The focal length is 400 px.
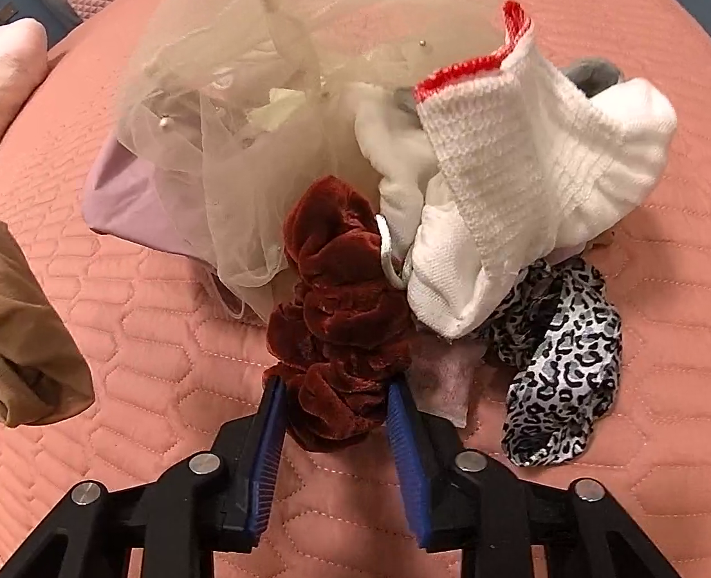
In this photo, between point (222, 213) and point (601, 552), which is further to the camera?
point (222, 213)

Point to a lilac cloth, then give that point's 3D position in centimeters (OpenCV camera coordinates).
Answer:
(134,200), at (-8.4, -3.4, 13.4)

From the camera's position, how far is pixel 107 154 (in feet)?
0.446

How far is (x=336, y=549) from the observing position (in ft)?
0.415

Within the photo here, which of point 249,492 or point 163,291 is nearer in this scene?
point 249,492

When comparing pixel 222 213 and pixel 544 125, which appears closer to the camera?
pixel 544 125

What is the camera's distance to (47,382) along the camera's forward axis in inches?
3.77

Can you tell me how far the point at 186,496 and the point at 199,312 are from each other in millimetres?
139

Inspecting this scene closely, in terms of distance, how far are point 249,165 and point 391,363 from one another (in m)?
0.076

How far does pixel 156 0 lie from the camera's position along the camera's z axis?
55.9cm

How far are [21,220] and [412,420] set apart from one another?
0.479 metres

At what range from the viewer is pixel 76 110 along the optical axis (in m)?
0.413

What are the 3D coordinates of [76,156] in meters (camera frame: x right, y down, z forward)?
(-0.298, -0.145, 0.335)

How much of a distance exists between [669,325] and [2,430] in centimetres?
44.3

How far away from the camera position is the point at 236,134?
4.70 inches

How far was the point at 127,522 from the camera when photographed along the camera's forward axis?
6.0cm

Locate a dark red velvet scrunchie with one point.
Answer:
(340, 298)

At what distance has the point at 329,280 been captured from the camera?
106 mm

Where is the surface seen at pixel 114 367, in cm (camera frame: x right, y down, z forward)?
(-13.7, 4.5, 19.5)
